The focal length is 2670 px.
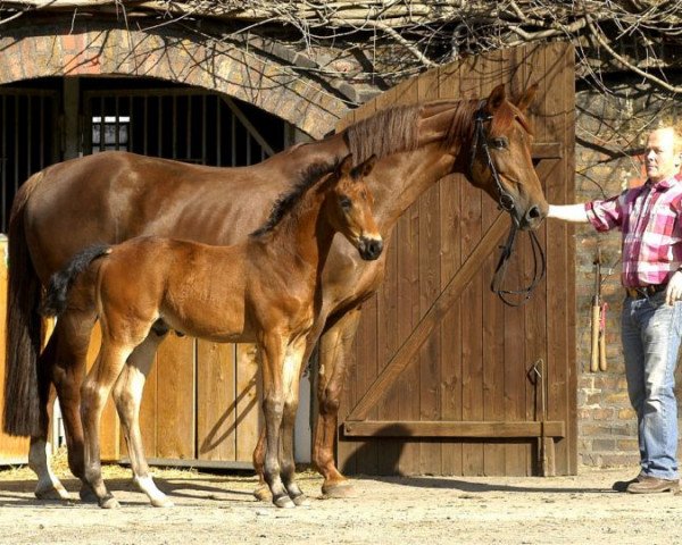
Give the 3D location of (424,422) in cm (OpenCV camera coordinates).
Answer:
(54, 98, 1736)

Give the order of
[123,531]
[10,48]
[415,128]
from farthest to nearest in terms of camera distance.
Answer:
[10,48], [415,128], [123,531]

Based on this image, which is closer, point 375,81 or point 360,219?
point 360,219

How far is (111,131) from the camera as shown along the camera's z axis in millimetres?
21075

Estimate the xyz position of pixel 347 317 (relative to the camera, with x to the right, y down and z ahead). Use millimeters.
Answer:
(36, 256, 15225)

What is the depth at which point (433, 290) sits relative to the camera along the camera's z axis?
57.4 ft

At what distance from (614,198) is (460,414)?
113 inches

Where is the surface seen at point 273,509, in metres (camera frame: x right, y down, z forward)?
(-0.35, 1.21, 13.63)

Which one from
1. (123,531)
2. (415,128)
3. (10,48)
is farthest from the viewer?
(10,48)

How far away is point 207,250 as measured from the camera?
13835 millimetres

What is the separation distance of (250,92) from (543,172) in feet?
7.39

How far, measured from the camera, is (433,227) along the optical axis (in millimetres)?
17496

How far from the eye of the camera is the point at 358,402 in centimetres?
1761

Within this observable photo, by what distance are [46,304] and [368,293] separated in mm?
1952

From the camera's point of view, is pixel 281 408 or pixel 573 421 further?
pixel 573 421

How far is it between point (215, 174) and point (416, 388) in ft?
8.19

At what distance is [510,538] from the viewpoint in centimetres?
1148

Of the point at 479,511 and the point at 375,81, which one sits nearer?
the point at 479,511

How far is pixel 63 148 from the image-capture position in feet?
68.0

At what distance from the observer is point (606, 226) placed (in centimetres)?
1496

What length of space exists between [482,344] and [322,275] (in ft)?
11.0

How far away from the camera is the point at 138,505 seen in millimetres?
14124

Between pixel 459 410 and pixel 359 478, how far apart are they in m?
0.79
